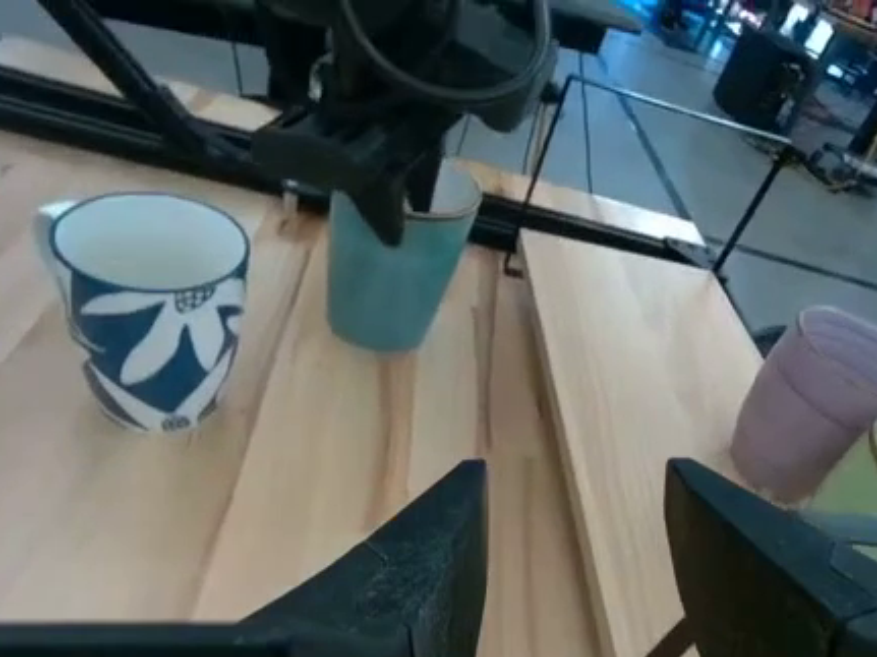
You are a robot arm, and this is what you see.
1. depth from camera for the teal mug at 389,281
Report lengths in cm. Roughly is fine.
Somewhere near 42cm.
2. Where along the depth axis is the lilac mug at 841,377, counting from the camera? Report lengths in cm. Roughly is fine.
35cm from the camera.
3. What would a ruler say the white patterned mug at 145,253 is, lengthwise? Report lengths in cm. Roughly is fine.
Estimated 12cm.
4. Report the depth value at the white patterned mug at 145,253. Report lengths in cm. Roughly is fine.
That's 35cm.
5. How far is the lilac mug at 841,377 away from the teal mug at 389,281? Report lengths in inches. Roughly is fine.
Roughly 11in in a straight line.
